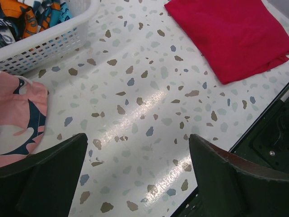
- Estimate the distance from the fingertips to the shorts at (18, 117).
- 23.2cm
